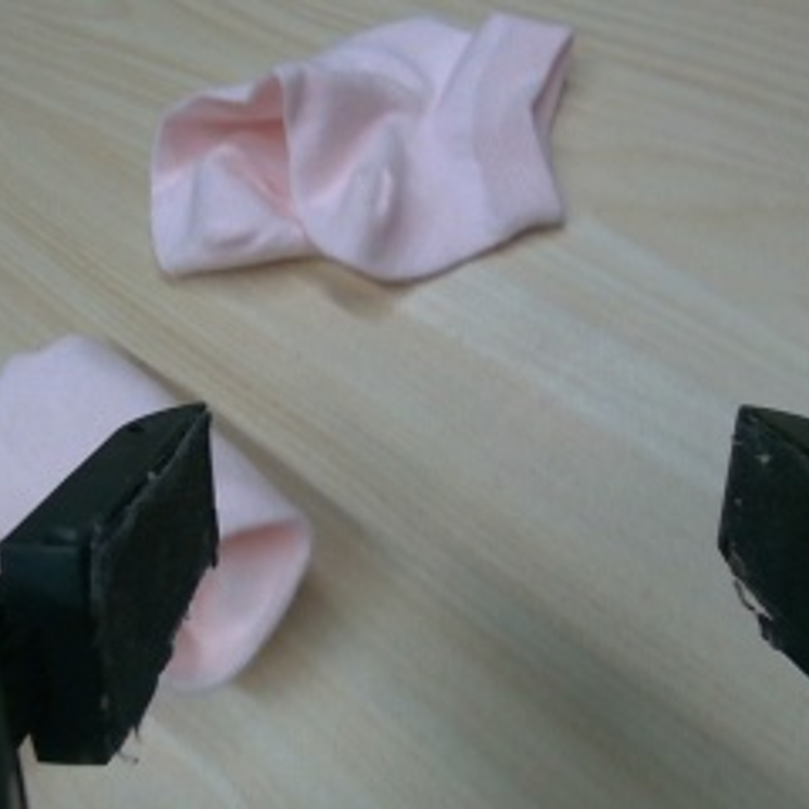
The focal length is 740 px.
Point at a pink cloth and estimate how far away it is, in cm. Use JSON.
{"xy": [365, 160], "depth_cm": 20.1}
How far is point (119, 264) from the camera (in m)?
0.222
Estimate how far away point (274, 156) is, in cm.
21.1
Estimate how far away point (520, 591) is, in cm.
15.6
